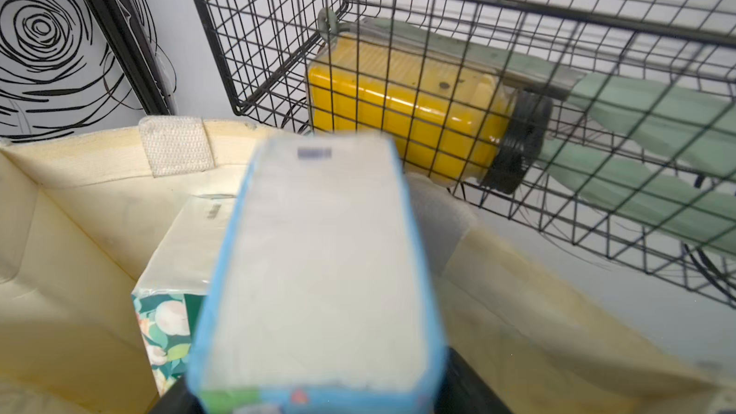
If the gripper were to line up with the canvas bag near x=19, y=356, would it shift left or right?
left
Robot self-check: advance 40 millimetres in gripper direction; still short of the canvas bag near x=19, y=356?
yes
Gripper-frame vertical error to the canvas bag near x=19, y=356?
down: 80 millimetres
